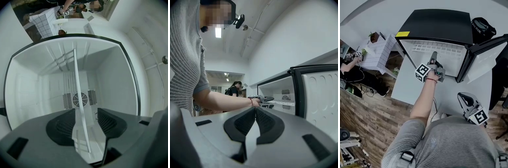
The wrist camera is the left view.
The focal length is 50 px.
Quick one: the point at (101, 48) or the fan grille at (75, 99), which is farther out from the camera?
the fan grille at (75, 99)
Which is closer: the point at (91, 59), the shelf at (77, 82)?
the shelf at (77, 82)
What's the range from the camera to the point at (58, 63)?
19.6 centimeters
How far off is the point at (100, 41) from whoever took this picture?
12.0 centimeters
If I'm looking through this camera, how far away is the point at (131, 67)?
11.6 centimeters
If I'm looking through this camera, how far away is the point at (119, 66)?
14.7 centimeters
